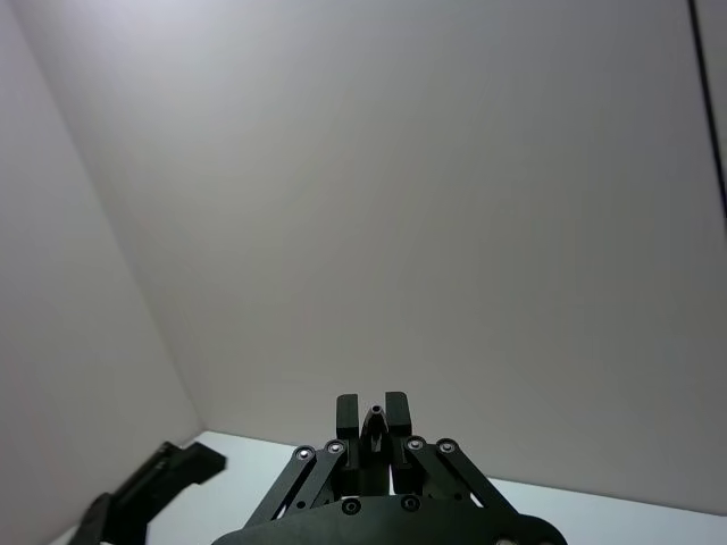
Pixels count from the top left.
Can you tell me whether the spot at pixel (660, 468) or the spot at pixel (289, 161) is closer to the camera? The spot at pixel (660, 468)
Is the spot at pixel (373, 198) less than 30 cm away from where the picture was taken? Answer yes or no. No
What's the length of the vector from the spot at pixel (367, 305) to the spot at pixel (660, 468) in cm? 38.8 cm
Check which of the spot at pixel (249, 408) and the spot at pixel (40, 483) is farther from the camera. The spot at pixel (249, 408)
